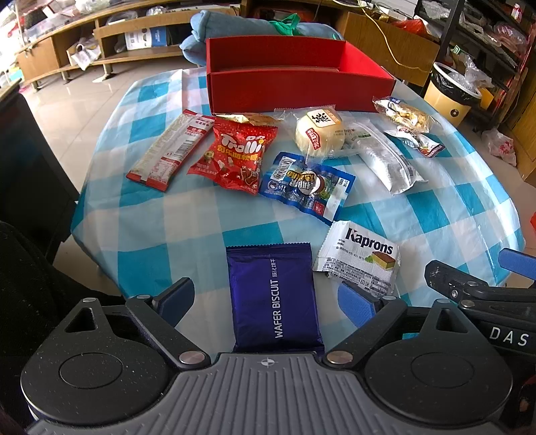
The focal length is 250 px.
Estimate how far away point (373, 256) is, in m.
0.222
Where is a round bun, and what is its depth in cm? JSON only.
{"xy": [318, 134], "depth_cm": 25.7}
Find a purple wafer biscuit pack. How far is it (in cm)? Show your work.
Location: (273, 294)
Endpoints: (231, 302), (315, 296)
Span in pixels = sqrt((315 - 231)**2 + (302 - 296)**2) = 84 px
True span ~ 7.3 cm
Distance from the camera = focal length * true span / span in pixels = 250 * 7.3 / 84 = 21.7 cm
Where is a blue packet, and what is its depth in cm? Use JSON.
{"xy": [308, 187], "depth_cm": 25.2}
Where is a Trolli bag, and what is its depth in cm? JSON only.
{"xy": [235, 154], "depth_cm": 26.7}
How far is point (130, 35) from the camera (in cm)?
79.2
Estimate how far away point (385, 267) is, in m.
0.217
